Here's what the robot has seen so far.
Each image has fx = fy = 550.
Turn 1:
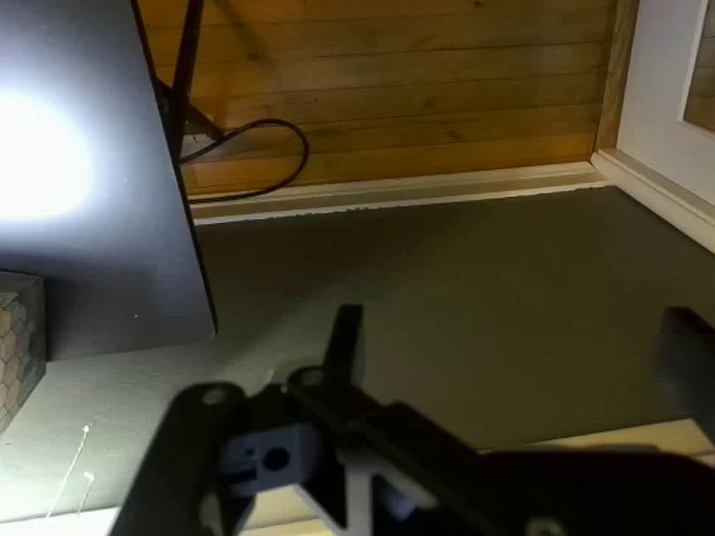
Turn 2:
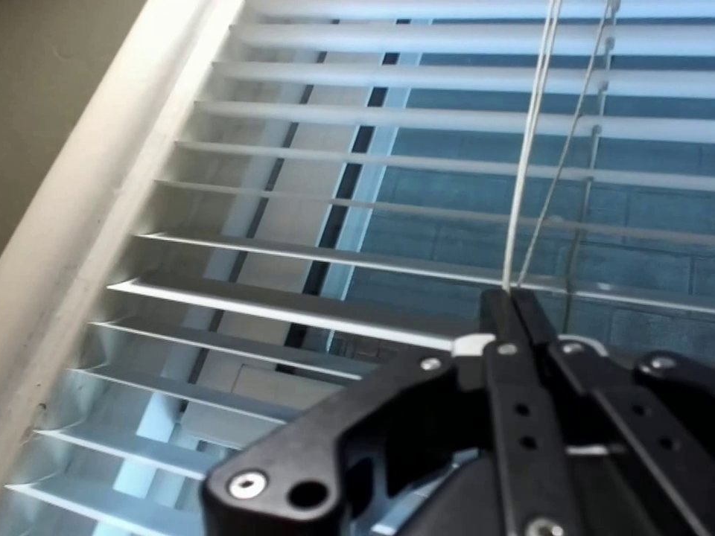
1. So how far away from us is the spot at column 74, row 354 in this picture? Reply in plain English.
Somewhere near 221 mm.
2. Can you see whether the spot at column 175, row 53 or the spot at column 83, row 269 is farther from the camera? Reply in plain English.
The spot at column 175, row 53, I'd say.
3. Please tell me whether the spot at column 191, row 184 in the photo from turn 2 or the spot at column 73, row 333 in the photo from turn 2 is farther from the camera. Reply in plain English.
The spot at column 191, row 184 in the photo from turn 2 is further.
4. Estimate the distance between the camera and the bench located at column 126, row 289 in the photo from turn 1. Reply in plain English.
Roughly 541 mm.
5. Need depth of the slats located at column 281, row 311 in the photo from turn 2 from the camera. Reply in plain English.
That's 245 mm.
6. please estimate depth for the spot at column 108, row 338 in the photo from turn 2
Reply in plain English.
It's roughly 231 mm from the lens.
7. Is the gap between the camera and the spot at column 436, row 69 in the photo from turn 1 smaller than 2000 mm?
yes
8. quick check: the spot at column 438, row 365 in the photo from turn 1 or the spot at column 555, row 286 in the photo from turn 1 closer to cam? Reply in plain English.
Closer: the spot at column 438, row 365 in the photo from turn 1
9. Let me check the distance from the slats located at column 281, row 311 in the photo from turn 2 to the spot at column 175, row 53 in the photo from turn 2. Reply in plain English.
Roughly 135 mm.
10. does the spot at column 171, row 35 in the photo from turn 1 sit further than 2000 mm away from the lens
no
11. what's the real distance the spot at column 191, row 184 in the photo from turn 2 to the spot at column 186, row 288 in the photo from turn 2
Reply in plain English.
About 48 mm, straight-line.
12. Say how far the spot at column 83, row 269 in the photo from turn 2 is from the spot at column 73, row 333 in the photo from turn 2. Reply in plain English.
About 26 mm, straight-line.
